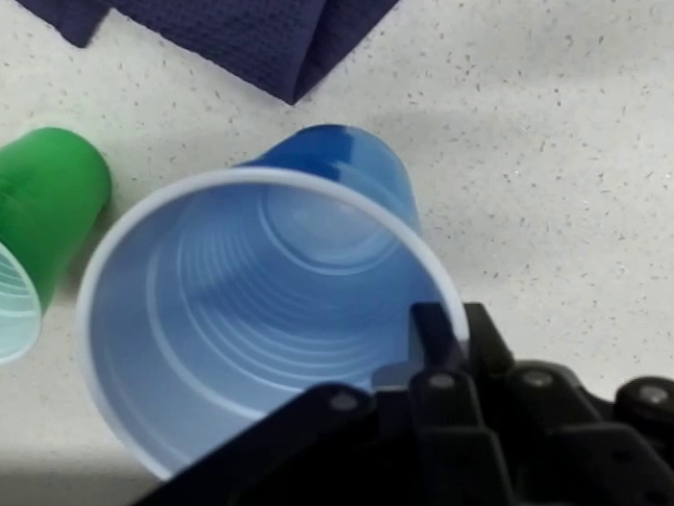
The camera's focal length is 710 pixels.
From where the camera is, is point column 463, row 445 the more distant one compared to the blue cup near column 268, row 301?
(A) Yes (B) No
B

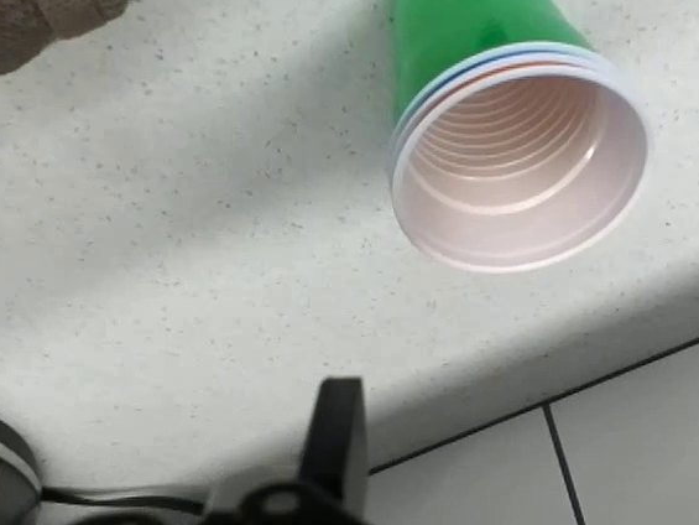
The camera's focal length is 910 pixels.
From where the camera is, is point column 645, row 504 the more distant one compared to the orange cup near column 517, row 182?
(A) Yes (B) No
A

